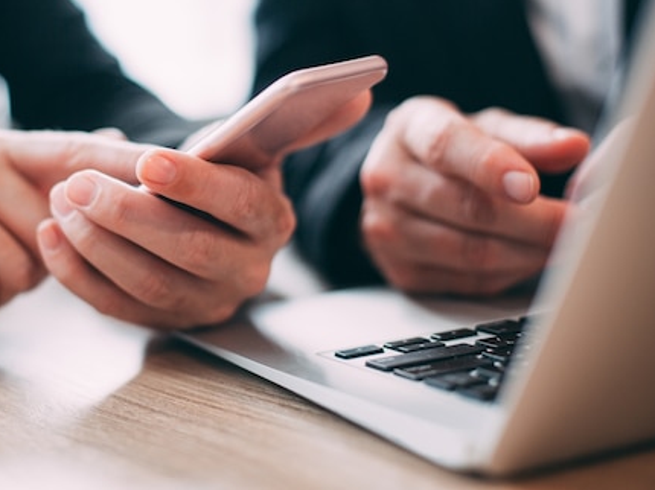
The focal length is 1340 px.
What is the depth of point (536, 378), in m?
0.499
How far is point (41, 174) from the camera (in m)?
0.773
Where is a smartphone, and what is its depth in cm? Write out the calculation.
Position in the image: (287, 113)
Edge pixels: (200, 157), (383, 60)
Size in pixels = √((383 - 200)² + (157 - 60)²) = 207 px
Actual size ≈ 10.0 cm
Depth = focal length × actual size / size in pixels = 1340 × 10.0 / 207 = 64.7 cm
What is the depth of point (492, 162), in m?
0.752
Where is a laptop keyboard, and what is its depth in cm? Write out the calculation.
Position in the image: (450, 356)
Edge pixels: (329, 353), (524, 352)
Size in pixels = √((524 - 329)² + (353 - 352)²) = 195 px
Actual size ≈ 9.0 cm
Depth = focal length × actual size / size in pixels = 1340 × 9.0 / 195 = 61.8 cm
